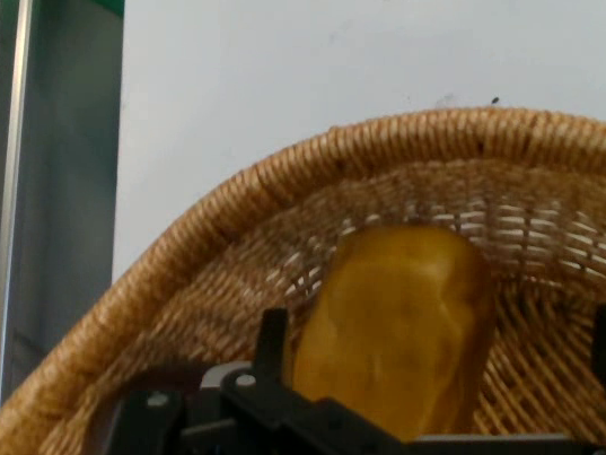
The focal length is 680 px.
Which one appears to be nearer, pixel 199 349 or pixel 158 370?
pixel 158 370

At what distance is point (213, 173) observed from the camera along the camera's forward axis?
32.8 centimetres

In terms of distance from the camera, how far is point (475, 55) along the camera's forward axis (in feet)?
0.94

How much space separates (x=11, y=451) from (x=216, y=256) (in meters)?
0.10

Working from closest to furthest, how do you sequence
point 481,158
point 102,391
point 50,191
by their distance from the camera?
point 481,158 < point 102,391 < point 50,191

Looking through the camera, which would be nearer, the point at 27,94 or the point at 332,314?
the point at 332,314

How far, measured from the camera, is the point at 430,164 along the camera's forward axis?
206 mm

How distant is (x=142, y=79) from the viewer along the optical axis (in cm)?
35.4

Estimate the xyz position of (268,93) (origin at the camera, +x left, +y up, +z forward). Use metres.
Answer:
(0.017, 0.064, 0.323)

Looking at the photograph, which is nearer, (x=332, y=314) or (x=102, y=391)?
(x=332, y=314)

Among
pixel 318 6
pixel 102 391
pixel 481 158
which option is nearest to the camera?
pixel 481 158

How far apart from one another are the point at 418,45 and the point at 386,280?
133 mm

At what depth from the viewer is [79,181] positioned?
612 mm

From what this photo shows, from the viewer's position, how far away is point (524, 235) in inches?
8.90

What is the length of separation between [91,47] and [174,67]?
0.27 m

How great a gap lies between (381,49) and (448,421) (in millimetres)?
170

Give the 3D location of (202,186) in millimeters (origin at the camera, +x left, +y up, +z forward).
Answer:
(49, 20, 330)

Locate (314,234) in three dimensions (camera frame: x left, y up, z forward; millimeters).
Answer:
(-4, -2, 238)

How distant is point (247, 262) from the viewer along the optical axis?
0.24 meters

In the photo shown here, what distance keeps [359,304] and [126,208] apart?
0.571 feet

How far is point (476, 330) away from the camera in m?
0.21

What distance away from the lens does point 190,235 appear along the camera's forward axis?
0.22 metres

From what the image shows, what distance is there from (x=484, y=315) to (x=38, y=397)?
0.15 meters
